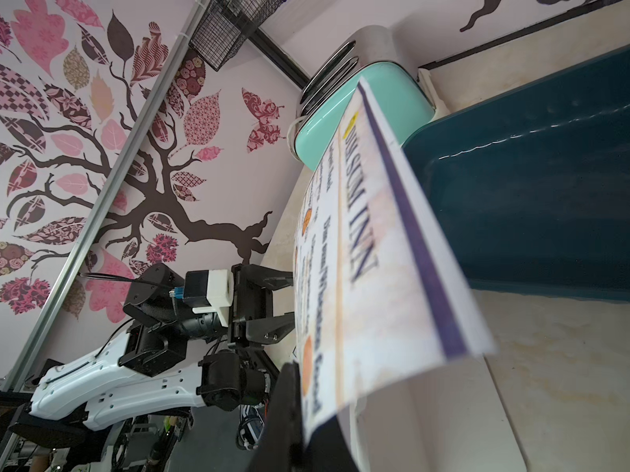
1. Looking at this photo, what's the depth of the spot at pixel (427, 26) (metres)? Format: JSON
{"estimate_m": 0.555}
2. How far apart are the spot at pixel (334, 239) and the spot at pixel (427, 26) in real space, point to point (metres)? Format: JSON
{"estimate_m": 0.661}
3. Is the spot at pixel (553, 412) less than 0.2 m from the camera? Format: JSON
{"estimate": false}
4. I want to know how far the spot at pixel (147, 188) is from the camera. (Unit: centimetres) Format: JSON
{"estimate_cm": 68.2}
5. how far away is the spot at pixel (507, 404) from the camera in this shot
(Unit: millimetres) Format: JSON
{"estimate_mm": 306}
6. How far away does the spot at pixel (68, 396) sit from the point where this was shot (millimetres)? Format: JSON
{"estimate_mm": 405}
